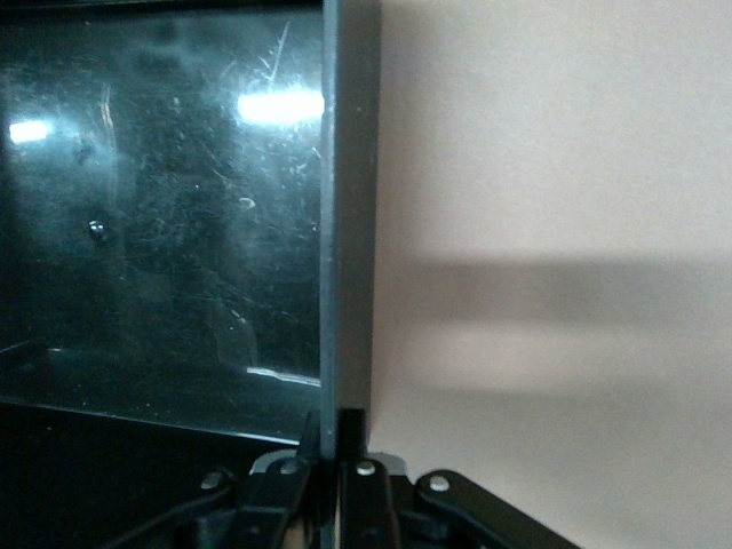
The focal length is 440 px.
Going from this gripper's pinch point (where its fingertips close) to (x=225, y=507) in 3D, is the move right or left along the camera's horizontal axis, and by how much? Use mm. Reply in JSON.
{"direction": "left", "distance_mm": 24}

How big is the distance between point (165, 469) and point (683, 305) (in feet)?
0.83

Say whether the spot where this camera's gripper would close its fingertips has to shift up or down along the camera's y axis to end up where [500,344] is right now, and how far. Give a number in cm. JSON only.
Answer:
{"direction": "up", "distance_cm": 2.7}

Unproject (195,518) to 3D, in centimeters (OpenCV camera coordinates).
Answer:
(-4.0, 5.6, 10.1)

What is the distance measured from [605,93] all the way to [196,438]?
0.849 feet

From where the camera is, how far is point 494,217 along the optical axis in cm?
20.2

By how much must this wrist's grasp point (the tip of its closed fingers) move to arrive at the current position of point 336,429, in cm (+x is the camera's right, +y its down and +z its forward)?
(0.2, -1.5, -3.6)

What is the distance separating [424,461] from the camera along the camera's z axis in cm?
23.0

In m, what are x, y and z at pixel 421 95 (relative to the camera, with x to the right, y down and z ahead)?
(0.024, -0.082, 0.199)

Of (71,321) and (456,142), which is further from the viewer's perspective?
(71,321)

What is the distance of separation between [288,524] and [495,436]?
5.99 inches

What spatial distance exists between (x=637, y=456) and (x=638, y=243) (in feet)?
0.33

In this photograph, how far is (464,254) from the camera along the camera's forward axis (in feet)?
0.68

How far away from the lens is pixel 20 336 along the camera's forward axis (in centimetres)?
25.9

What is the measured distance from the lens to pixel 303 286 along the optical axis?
224 mm

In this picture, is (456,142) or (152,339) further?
(152,339)

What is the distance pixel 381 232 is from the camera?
0.21 metres

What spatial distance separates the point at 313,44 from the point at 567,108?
4.54 inches

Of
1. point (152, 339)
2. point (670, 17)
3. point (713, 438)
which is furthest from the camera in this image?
point (152, 339)

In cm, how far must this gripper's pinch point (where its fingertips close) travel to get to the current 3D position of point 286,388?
7.9

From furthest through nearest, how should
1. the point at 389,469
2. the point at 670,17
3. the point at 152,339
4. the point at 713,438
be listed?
1. the point at 152,339
2. the point at 713,438
3. the point at 670,17
4. the point at 389,469

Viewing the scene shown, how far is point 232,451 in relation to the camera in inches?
9.04

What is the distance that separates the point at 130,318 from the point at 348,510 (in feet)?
0.66

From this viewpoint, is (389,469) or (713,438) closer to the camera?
(389,469)

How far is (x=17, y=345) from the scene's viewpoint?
0.855ft

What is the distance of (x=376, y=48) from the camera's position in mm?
186

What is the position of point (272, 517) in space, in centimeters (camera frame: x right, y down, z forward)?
(-2.0, 5.1, 9.2)
